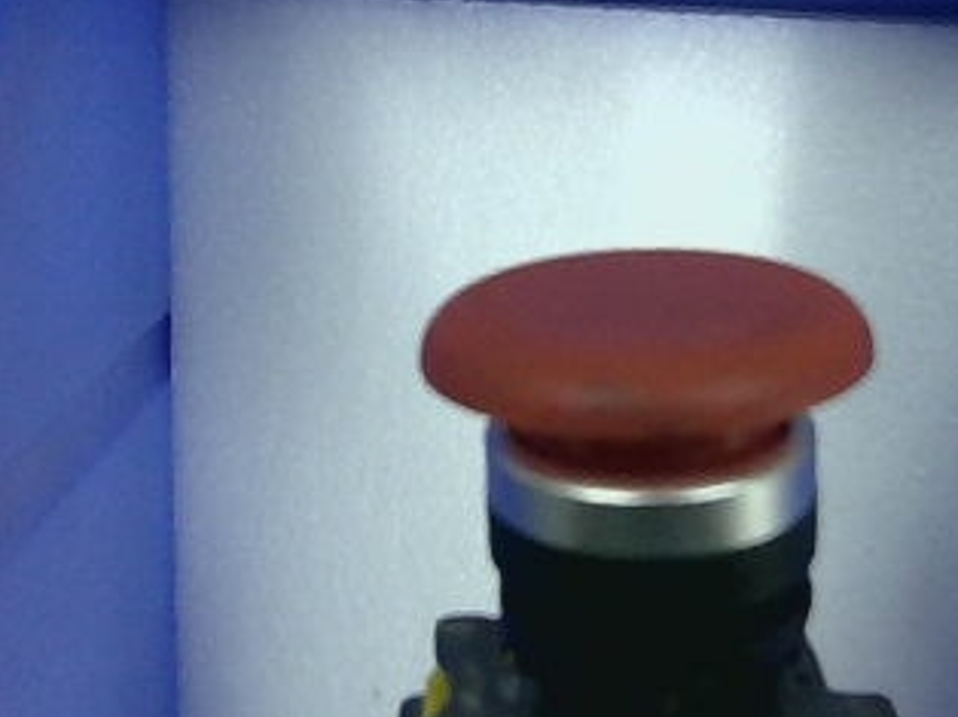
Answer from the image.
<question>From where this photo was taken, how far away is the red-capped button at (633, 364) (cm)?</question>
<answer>Around 12.3 centimetres</answer>
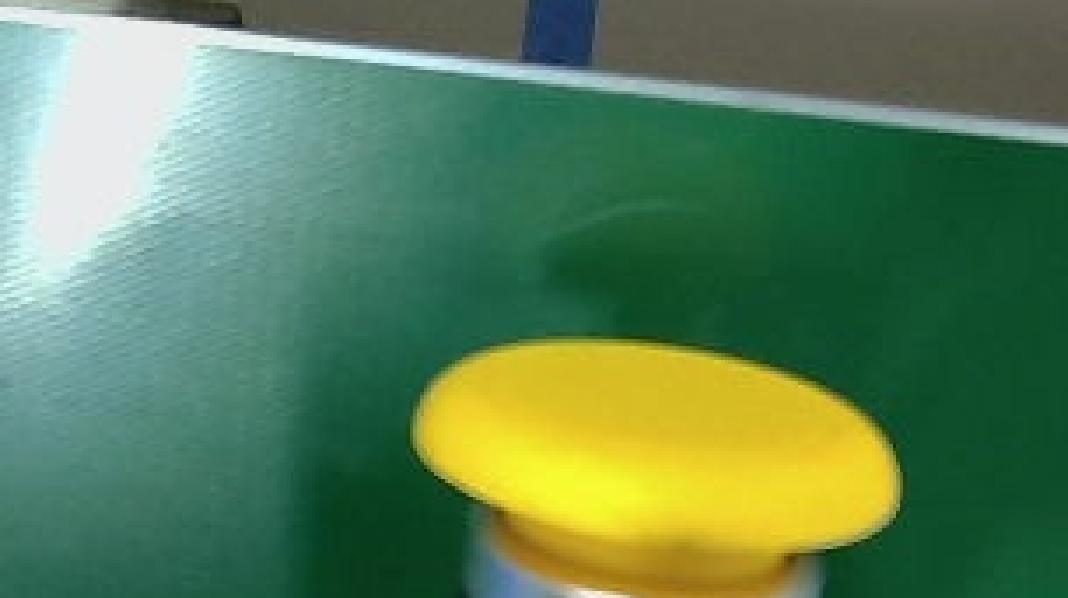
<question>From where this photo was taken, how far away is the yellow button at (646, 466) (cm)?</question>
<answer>Around 13.4 centimetres</answer>
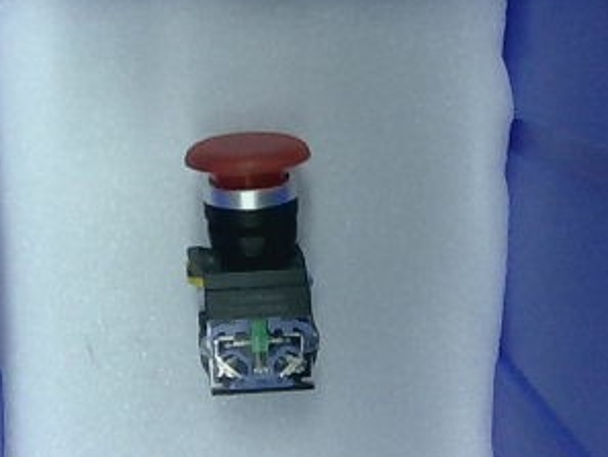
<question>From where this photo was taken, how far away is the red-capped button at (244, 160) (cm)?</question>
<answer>Around 27.8 centimetres</answer>
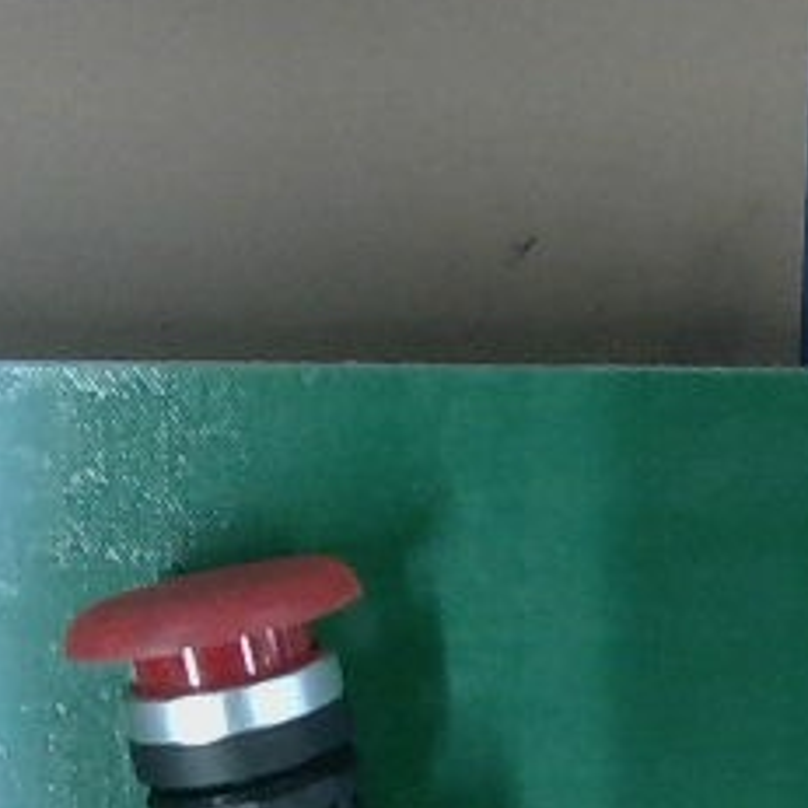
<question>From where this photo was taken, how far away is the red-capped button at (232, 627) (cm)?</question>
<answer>Around 21.2 centimetres</answer>
